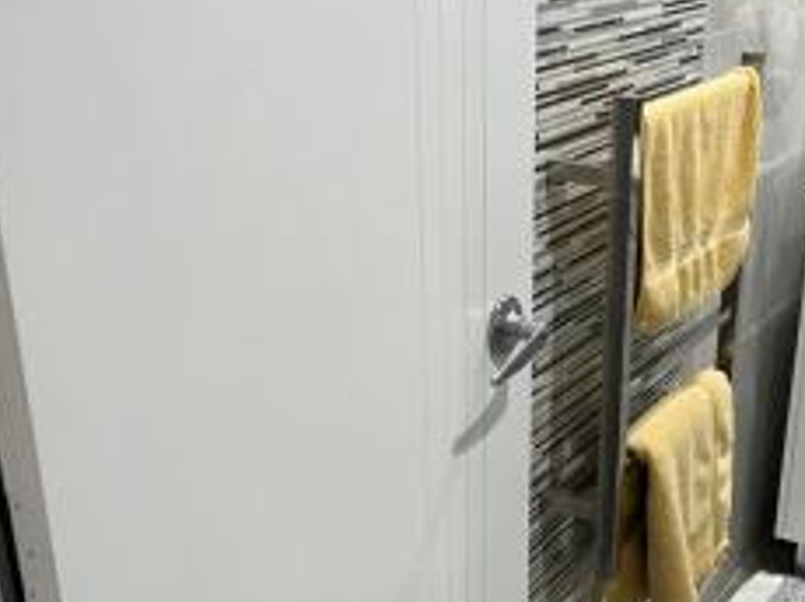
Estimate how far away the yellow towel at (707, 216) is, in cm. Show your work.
Edges: (702, 81), (695, 315)
Physical span: about 32.8 cm
Span in the image = sqrt((702 - 695)^2 + (315 - 81)^2) = 234 px
Focal length: about 1320 px
Depth = focal length * physical span / span in the image = 1320 * 32.8 / 234 = 185.0 cm
